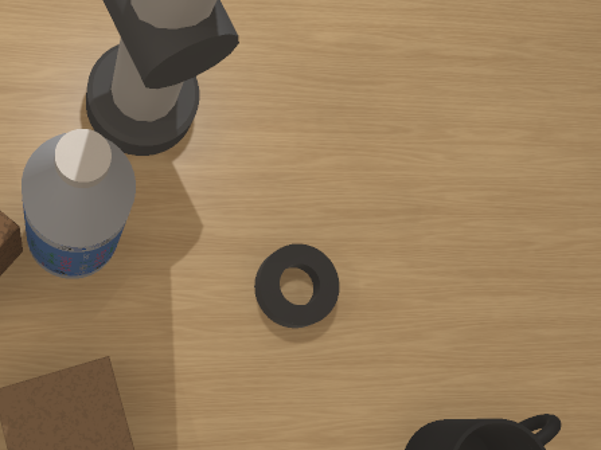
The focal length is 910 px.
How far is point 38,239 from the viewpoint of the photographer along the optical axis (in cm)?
57.7

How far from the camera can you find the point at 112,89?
2.207 feet

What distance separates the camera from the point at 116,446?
61.6 cm

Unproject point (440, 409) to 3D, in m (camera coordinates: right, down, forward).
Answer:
(0.109, 0.144, 0.731)

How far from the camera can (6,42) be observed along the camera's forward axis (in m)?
0.700

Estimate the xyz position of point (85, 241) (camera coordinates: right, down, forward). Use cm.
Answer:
(-12.9, 1.0, 54.0)

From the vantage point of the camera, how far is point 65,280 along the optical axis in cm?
67.5

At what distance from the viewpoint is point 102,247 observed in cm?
58.5

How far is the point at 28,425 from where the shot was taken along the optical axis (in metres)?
0.604

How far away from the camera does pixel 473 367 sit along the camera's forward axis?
29.37 inches

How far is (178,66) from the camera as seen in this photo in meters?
0.547
